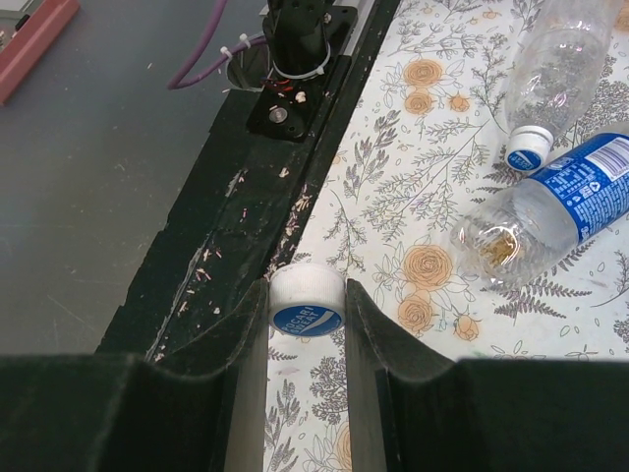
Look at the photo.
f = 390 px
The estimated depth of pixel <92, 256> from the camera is 393 millimeters.
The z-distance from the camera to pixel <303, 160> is 395 millimeters.
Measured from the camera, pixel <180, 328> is 344 millimeters away.
